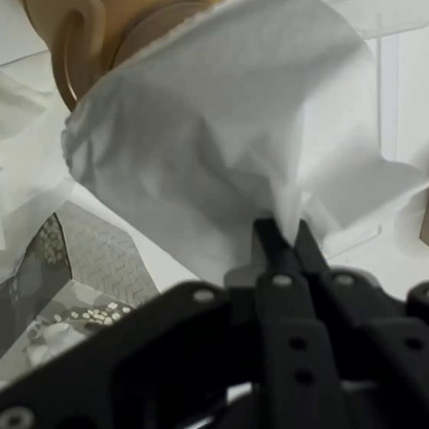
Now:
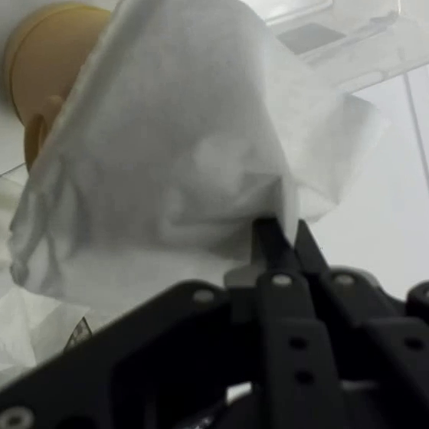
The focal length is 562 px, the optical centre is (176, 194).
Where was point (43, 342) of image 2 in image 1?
[14, 229]
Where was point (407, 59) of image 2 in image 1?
[385, 24]
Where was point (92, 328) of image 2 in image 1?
[61, 223]
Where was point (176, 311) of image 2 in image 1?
on the gripper
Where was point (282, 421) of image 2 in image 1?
on the gripper
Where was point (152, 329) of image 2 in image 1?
on the gripper
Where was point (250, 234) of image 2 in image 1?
moved
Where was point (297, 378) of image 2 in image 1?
on the gripper
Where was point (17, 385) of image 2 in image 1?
on the gripper
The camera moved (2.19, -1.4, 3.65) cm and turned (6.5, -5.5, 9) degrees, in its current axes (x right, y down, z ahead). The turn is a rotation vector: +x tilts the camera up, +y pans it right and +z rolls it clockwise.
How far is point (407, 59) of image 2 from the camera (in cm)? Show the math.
In image 1: (385, 24)
Lens distortion: small
With the camera's turn undone = (385, 24) rotated by (-6.5, 5.5, -9) degrees = (416, 52)
Shift in x = 416 - 407 = 9 px, too small to triangulate
Estimated depth ≈ 37.3 cm
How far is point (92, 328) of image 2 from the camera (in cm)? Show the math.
In image 1: (61, 223)
Lens distortion: small
With the camera's turn undone = (61, 223) rotated by (-6.5, 5.5, -9) degrees = (126, 300)
Shift in x = 126 - 92 = 34 px
Pixels from centre = 126 - 176 = -50 px
Depth = (focal length · move right - pixels from centre · move ahead) / shift = (562 · 2.19 - (-50) · 3.65) / 34 = (1230.78 - (-182.5)) / 34 = 1413.28 / 34 = 41.6 cm
